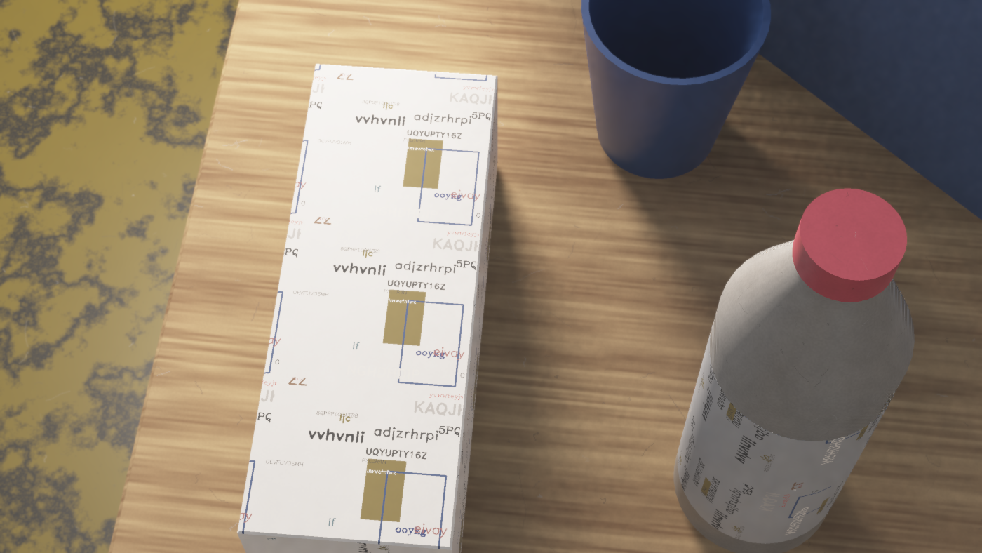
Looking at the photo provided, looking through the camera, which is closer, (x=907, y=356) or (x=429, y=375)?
(x=907, y=356)

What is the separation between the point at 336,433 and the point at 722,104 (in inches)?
8.17

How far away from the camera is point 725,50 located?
64.7 centimetres

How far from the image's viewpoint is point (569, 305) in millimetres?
637

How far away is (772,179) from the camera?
2.186ft

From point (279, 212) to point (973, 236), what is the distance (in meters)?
0.297

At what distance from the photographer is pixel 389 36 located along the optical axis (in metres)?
0.704

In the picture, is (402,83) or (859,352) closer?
(859,352)

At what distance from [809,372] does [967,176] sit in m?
0.224

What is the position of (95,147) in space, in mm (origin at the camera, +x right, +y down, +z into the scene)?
(-361, -117, 1395)

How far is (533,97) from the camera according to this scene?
68.7 centimetres

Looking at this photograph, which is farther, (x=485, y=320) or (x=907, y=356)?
(x=485, y=320)

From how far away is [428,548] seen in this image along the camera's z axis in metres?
0.519

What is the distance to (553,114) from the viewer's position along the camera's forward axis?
683 millimetres

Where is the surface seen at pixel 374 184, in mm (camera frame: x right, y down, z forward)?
(-45, -35, 587)

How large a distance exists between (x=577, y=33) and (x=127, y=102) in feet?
2.657

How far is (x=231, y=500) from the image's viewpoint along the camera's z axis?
59.6 cm
